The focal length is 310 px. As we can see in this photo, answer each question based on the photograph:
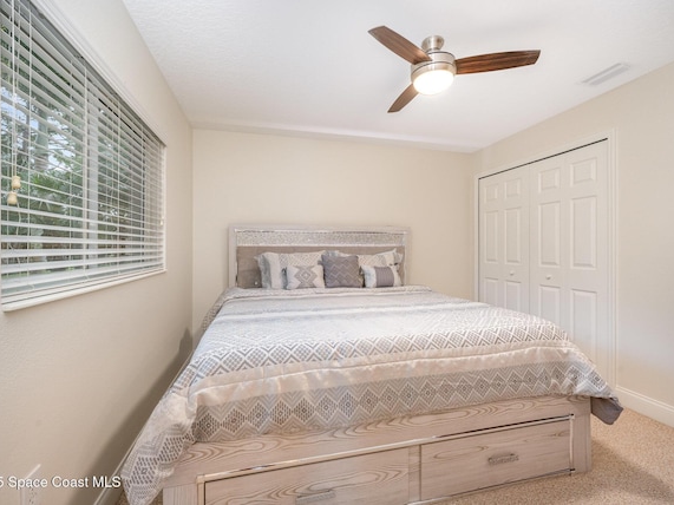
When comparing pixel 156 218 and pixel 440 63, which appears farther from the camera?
pixel 156 218

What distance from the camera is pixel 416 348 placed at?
4.38 ft

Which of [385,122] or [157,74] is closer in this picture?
[157,74]

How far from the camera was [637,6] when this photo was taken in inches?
63.4

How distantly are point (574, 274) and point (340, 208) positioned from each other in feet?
7.62

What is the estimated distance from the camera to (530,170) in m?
3.13

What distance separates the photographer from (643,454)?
1.71 meters

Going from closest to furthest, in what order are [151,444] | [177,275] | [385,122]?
[151,444] → [177,275] → [385,122]

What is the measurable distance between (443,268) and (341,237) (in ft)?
4.72

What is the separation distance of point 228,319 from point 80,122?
1.05 meters

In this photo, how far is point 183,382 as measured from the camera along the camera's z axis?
1.13m

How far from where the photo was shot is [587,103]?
260cm

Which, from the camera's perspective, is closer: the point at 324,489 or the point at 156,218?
the point at 324,489

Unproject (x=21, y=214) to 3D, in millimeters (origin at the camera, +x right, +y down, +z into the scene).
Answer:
(-936, -114, 908)

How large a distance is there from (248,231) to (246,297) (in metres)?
1.01

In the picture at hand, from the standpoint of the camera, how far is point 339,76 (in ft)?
7.48

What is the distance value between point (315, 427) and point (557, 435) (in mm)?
1226

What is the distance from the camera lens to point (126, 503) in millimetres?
1420

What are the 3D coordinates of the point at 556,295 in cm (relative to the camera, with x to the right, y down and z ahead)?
(206, 40, 287)

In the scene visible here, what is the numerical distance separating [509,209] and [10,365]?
12.7 ft

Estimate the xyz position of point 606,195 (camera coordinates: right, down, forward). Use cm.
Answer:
(216, -46, 245)

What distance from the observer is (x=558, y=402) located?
1.49 meters

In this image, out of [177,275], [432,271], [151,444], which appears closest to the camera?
[151,444]
